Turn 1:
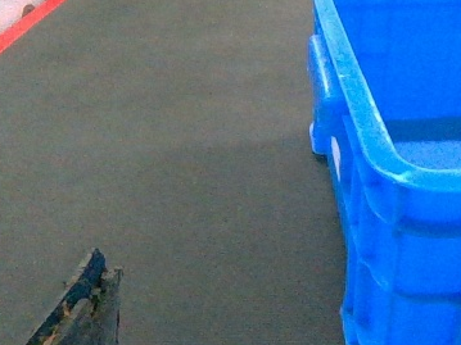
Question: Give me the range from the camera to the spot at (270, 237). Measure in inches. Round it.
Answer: 16

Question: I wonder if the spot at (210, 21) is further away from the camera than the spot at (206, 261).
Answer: Yes.

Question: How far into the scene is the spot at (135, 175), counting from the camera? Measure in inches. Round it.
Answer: 20

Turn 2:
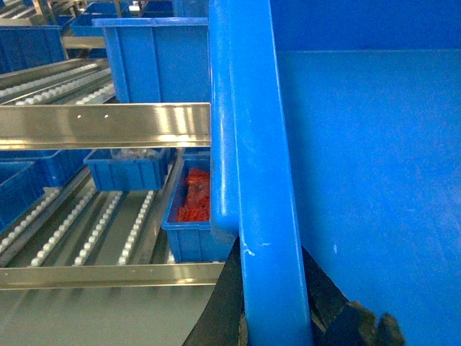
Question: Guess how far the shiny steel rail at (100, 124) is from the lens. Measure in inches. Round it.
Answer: 25

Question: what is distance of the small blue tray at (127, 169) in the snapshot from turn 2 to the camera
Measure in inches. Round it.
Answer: 53

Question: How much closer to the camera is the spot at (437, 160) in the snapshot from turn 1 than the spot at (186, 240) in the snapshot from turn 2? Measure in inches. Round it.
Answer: 18

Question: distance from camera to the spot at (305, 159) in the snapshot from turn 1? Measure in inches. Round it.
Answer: 20

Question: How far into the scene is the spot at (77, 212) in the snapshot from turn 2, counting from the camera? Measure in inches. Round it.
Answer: 49

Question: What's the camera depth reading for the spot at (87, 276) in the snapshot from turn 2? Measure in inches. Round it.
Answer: 38

